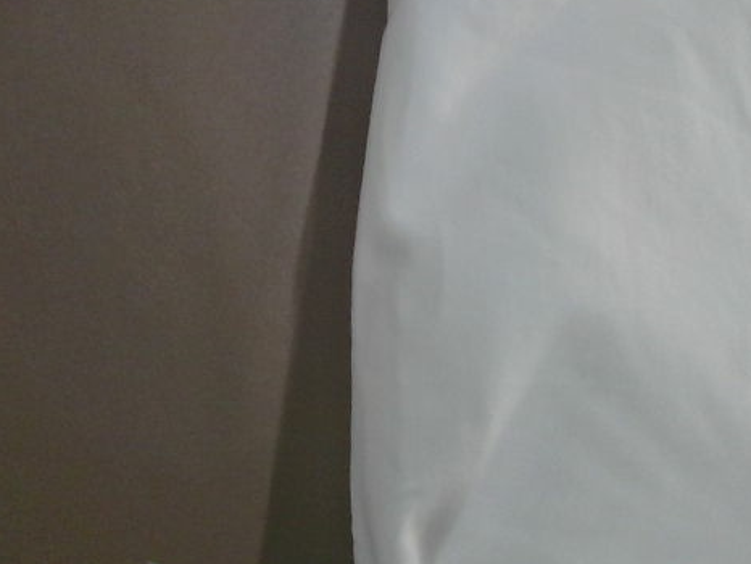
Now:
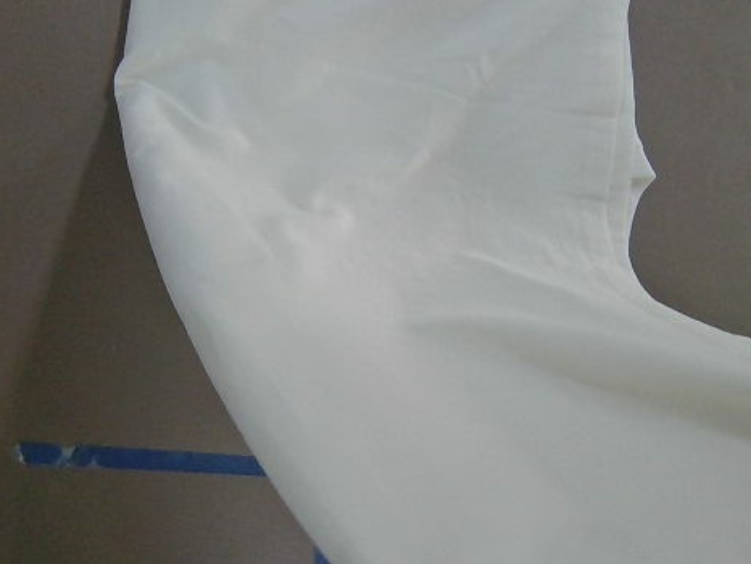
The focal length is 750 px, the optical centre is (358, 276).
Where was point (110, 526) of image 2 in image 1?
out of view
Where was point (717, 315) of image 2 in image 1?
out of view
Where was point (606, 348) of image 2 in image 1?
out of view
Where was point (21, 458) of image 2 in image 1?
out of view
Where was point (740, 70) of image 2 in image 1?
out of view
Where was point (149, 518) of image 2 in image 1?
out of view
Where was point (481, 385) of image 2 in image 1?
out of view
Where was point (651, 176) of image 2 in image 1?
out of view
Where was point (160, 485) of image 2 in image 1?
out of view
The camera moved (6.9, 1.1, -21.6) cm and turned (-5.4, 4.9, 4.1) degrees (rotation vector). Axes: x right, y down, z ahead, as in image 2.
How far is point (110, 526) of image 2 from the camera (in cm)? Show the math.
Same point in image 1: out of view, so can't triangulate
Depth ≈ 36.4 cm
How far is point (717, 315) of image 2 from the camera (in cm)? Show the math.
Same point in image 1: out of view, so can't triangulate
Depth ≈ 52.4 cm
